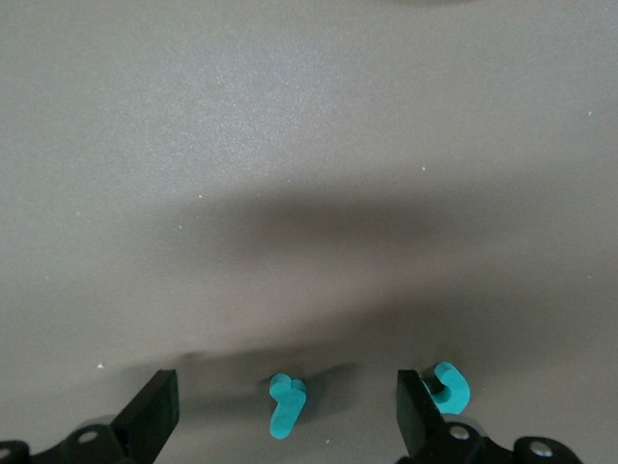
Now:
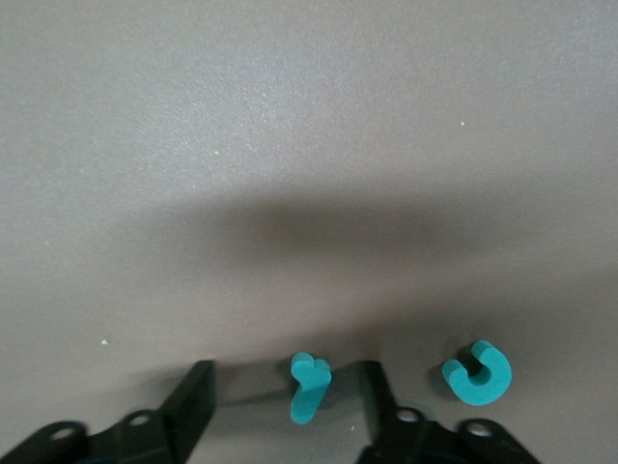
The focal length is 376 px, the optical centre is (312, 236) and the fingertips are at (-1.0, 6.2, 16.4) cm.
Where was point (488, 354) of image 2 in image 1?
[449, 375]
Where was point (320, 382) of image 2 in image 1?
[296, 401]
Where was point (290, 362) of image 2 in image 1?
[269, 382]
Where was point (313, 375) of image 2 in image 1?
[289, 395]
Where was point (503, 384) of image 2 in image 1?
[462, 402]
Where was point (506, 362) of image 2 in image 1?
[465, 384]
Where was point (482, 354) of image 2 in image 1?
[443, 375]
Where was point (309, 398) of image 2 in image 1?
[286, 415]
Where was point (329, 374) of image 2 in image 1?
[304, 394]
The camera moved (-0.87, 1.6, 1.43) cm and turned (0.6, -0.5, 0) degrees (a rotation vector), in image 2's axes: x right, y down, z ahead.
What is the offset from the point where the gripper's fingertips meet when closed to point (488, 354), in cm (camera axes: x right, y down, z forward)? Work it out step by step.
Same point in image 1: (449, 375)
Lens distortion: small
Without the rotation = (449, 375) rotated by (-0.6, 0.5, 0) degrees = (453, 380)
Shift in x = 453 - 488 = -35 px
Pixels from centre = 453 - 312 = 141 px
Depth = (focal length * move right - pixels from centre * move ahead) / shift = (376 * (-0.87) - 141 * 1.43) / (-35) = (-327.12 - 201.63) / (-35) = -528.75 / (-35) = 15.1 cm
Right of the camera = (x - centre x) * depth / focal length = (488 - 312) * 15.1 / 376 = 7.1 cm
Down from the camera = (y - centre y) * depth / focal length = (354 - 236) * 15.1 / 376 = 4.7 cm
From the fingertips = (right, down, depth) - fingertips = (7.1, 4.7, 15.1) - (-1.0, 6.2, 16.4) = (8.1, -1.5, -1.3) cm
Would closing now pinch that exact spot? no
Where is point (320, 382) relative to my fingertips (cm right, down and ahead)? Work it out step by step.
Same point in image 1: (296, 401)
Lens distortion: small
Without the rotation = (296, 401) rotated by (-0.6, 0.5, 0) degrees = (299, 406)
Shift in y = 406 - 382 = 24 px
Pixels from centre = 406 - 236 = 170 px
Depth = (focal length * move down - pixels from centre * move ahead) / shift = (376 * 1.6 - 170 * 1.43) / 24 = (601.6 - 243.1) / 24 = 358.5 / 24 = 14.9 cm
Right of the camera = (x - centre x) * depth / focal length = (320 - 312) * 14.9 / 376 = 0.3 cm
Down from the camera = (y - centre y) * depth / focal length = (382 - 236) * 14.9 / 376 = 5.8 cm
From the fingertips = (right, down, depth) - fingertips = (0.3, 5.8, 14.9) - (-1.0, 6.2, 16.4) = (1.3, -0.4, -1.5) cm
Would closing now pinch that exact spot? yes
